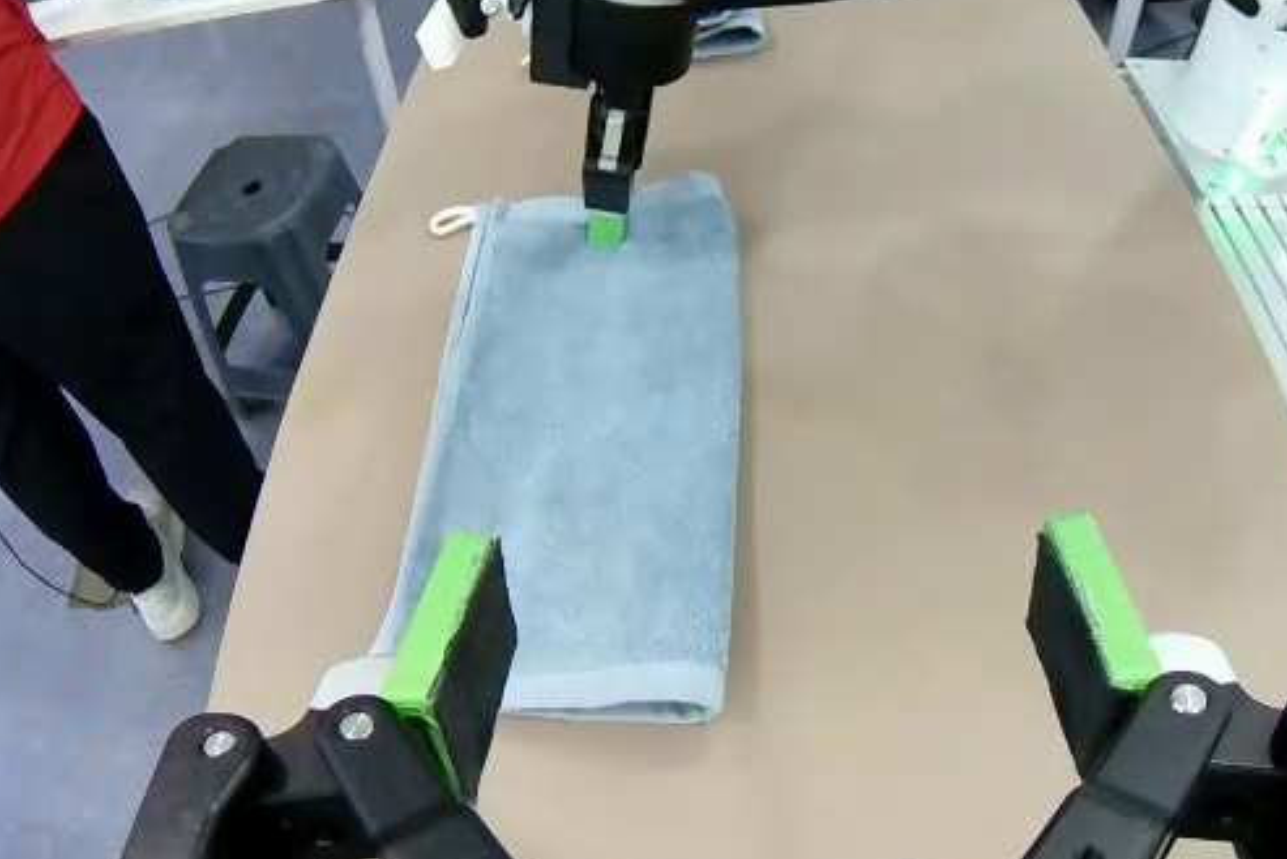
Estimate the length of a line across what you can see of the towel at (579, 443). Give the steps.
Physical size ≈ 17.1 cm
Edge pixels: (428, 435), (738, 452)
Size in pixels = √((738 - 428)² + (452 - 435)²) = 310 px
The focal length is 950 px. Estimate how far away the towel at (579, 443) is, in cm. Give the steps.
Distance = focal length × physical size / size in pixels = 950 × 17.1 / 310 = 52.4 cm
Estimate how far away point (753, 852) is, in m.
0.352
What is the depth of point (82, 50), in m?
2.503
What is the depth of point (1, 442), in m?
0.881
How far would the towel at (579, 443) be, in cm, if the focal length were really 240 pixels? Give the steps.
Distance = focal length × physical size / size in pixels = 240 × 17.1 / 310 = 13.2 cm
